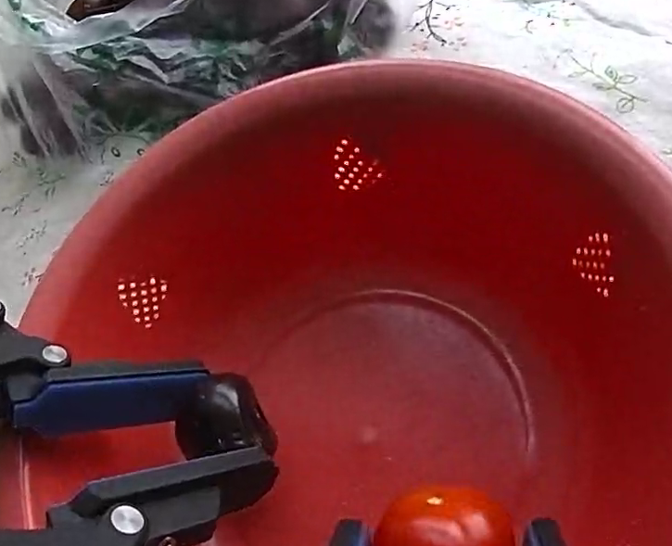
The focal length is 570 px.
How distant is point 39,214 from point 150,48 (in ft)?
0.361

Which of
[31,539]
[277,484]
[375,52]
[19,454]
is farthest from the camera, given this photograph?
[375,52]

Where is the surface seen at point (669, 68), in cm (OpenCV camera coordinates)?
(13.6, -9.7, 20.5)

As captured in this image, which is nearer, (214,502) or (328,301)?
(214,502)

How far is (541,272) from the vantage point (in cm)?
15.4

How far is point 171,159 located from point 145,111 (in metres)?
0.096

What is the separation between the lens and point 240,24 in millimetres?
237

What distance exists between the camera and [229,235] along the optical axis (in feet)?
0.605

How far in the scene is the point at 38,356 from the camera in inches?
5.25

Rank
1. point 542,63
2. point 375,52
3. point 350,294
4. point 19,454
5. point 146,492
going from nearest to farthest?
1. point 146,492
2. point 19,454
3. point 350,294
4. point 542,63
5. point 375,52

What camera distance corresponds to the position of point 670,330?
11.0 centimetres

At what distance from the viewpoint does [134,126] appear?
0.251 m

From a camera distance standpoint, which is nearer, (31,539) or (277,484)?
(31,539)

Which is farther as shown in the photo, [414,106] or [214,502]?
[414,106]

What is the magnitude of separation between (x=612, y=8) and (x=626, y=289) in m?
0.181

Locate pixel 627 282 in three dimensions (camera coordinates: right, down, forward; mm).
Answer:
(71, 0, 127)

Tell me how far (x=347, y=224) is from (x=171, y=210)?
57 mm

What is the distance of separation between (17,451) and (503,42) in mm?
242

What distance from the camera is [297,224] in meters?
0.187

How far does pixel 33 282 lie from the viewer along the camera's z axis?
251 mm

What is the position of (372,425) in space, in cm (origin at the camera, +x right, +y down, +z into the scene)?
(1.0, 4.5, 16.5)

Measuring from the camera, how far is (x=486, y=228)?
16.3 centimetres

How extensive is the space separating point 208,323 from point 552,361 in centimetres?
11.2
